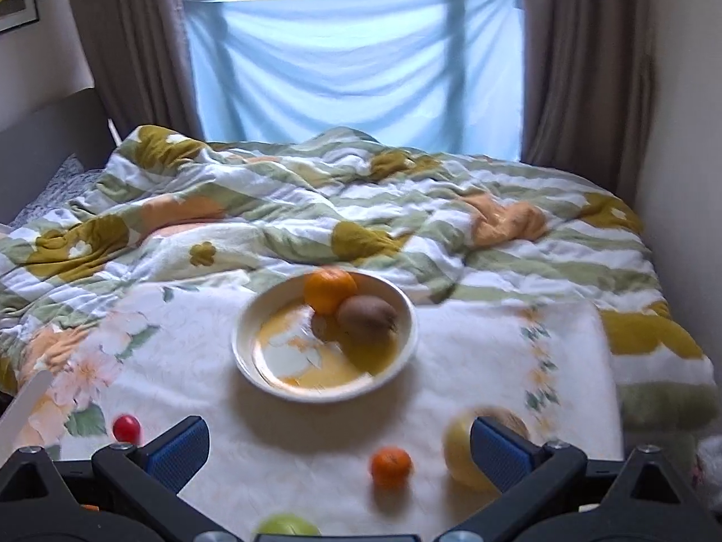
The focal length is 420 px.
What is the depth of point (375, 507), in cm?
31.6
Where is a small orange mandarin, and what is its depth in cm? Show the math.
Pixel: (391, 466)
Edges: (369, 469), (412, 469)
Span in the image = 412 - 369 = 43 px
Actual span ≈ 3.4 cm
Distance from the camera = focal length · actual span / span in the image = 420 · 3.4 / 43 = 33.2 cm
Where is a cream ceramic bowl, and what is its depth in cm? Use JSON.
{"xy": [246, 341], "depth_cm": 44.4}
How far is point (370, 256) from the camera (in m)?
0.84
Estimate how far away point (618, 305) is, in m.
0.69
